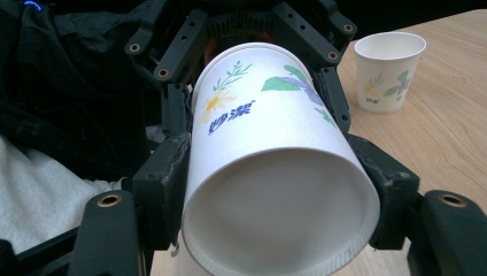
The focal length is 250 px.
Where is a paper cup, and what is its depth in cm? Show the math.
Position in the image: (281, 212)
Edges: (191, 159), (356, 159)
Apparent size = 356 - 191 = 165 px
True size ≈ 4.5 cm
Depth = focal length * true size / apparent size = 250 * 4.5 / 165 = 6.8 cm
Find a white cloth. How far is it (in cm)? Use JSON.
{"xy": [46, 194], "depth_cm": 25.7}
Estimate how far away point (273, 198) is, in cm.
6.6
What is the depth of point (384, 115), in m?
0.317
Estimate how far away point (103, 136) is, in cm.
43.2
